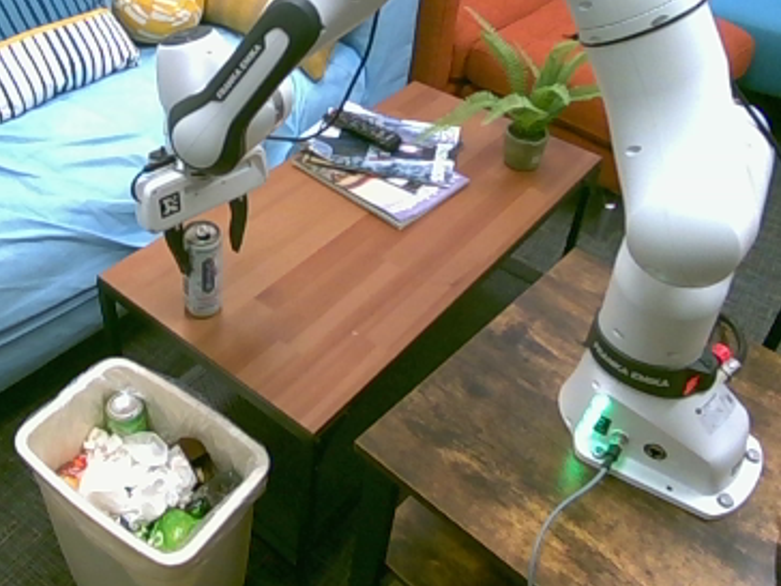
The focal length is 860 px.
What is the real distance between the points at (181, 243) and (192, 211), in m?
0.052
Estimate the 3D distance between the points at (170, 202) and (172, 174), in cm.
3.9
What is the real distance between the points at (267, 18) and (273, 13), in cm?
0.9
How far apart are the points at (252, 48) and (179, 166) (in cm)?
27.1
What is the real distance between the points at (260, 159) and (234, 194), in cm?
6.0
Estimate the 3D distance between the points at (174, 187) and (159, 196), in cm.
2.5
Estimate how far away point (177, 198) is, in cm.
113.6
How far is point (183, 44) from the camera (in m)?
1.039
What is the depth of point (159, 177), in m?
1.115
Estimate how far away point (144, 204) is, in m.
1.116
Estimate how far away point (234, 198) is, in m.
1.209
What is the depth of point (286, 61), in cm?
89.1
